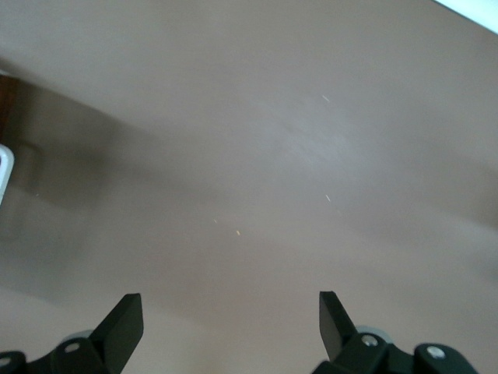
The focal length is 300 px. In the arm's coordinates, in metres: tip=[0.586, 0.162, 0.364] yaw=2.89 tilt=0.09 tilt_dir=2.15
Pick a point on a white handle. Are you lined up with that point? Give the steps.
White handle: at (5, 153)
Going straight down, the gripper lands at: (228, 185)
Offset right in the picture ≈ -0.267 m
Offset up in the picture ≈ 0.069 m
Picture right, in the arm's axes = (cos(yaw), sin(yaw)) = (cos(2.89), sin(2.89)) = (-0.969, 0.249)
Picture up, in the arm's axes = (-sin(yaw), cos(yaw)) = (-0.249, -0.969)
Move = offset right × picture right + offset up × picture up = -0.267 × (-0.969, 0.249) + 0.069 × (-0.249, -0.969) = (0.242, -0.133) m
New position = tip + move = (0.586, 0.162) + (0.242, -0.133) = (0.828, 0.029) m
Length of the move = √(0.242² + (-0.133)²) = 0.276 m
Lined up (within 0.02 m)? 0.276 ≥ 0.02, so no
